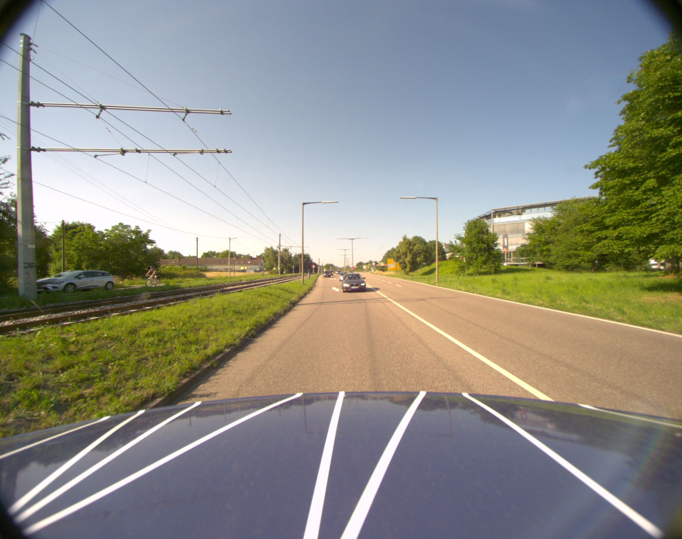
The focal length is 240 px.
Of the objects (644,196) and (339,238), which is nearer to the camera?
(644,196)

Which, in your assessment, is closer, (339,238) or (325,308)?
(325,308)

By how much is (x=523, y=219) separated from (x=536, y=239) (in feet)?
50.4

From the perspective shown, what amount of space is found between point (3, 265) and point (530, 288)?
33.2 m

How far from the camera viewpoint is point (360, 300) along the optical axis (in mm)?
13419

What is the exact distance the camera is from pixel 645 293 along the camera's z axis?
32.6 ft

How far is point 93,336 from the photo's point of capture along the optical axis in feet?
13.3

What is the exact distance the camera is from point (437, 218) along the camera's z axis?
950 inches

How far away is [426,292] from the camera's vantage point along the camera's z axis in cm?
1707

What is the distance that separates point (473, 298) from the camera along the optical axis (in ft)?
41.3

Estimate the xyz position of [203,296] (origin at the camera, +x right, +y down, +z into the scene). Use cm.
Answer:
(-733, 129, 1263)

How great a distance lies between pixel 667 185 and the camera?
26.5 ft

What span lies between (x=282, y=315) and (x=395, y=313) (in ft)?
14.3

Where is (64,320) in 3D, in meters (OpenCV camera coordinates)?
(-7.98, 1.40, 6.88)

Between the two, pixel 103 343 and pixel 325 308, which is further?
pixel 325 308

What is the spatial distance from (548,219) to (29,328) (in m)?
58.8

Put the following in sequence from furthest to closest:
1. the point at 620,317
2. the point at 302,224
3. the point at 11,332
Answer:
the point at 302,224 > the point at 620,317 > the point at 11,332

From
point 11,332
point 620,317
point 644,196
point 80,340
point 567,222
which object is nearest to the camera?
point 80,340

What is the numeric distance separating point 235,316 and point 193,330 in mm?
1870

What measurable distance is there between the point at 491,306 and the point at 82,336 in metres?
12.4

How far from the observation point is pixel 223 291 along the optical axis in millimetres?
15178

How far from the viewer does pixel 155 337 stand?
4.49 metres

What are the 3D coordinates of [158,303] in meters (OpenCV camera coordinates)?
(-7.98, 1.37, 10.36)
